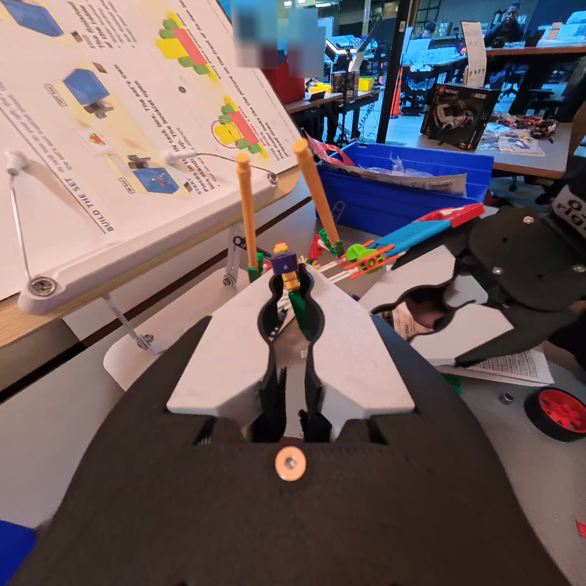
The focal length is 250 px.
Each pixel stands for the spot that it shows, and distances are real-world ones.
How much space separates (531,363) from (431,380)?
0.964 ft

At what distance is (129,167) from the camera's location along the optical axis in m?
0.19

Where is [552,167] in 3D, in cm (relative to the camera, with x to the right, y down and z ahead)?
(122.2, -58.9, 116.0)

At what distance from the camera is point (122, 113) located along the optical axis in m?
0.20

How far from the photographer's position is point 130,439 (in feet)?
0.19

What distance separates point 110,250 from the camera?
0.15 m

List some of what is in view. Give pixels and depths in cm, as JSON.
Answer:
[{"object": "multicoloured plastic rod-and-connector model", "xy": [317, 253], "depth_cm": 20.0}, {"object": "grey table", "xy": [47, 428], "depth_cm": 25.3}]

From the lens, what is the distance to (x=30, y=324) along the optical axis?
0.15m

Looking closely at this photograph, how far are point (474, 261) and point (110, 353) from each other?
0.39 metres

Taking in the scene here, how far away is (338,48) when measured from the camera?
236.1 centimetres

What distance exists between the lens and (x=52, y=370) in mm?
314

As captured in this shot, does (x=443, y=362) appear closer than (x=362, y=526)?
No

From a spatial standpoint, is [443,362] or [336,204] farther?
[336,204]

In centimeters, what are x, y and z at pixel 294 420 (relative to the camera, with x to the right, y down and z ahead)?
(0.1, 12.8, 24.7)

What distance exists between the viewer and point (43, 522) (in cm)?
20.1

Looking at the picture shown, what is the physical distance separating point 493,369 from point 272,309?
0.915 ft

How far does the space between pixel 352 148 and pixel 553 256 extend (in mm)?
523
